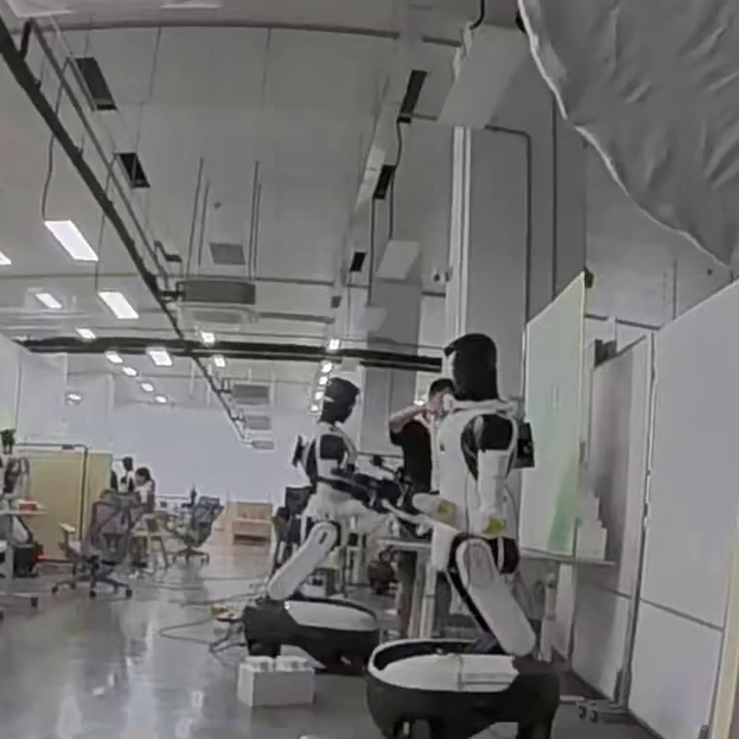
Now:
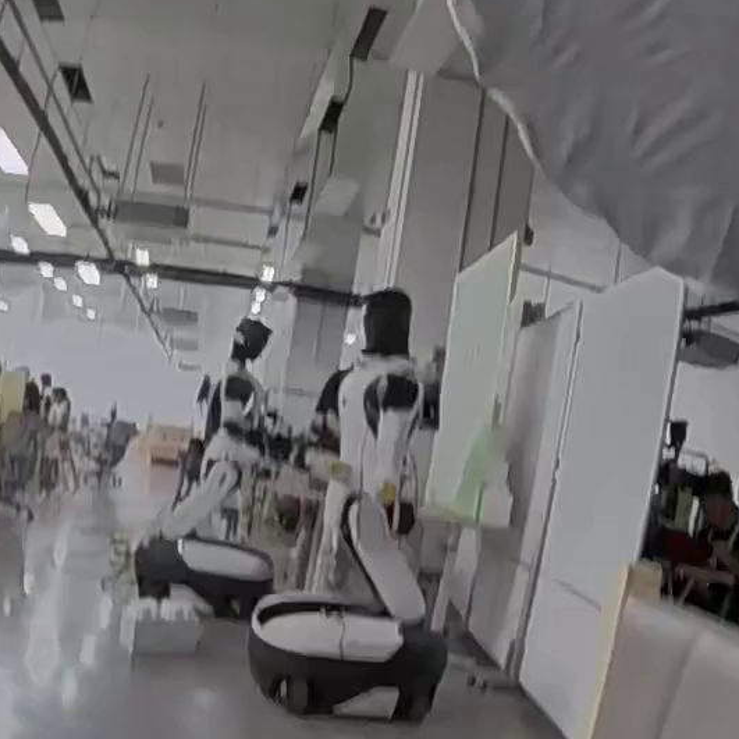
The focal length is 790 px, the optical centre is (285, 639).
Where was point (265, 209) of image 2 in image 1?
[325, 281]
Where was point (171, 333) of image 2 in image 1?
[243, 411]
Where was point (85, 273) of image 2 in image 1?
[156, 356]
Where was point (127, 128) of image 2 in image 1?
[186, 211]
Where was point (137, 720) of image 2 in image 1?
out of view
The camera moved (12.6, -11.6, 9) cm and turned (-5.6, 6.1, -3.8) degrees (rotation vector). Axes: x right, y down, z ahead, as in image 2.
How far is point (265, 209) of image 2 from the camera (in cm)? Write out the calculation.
In image 1: (325, 281)
Lens distortion: too large to triangulate
Depth by eye ≈ 682.6 cm
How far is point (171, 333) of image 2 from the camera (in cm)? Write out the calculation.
In image 1: (243, 411)
Lens distortion: too large to triangulate
Depth by eye ≈ 693.3 cm
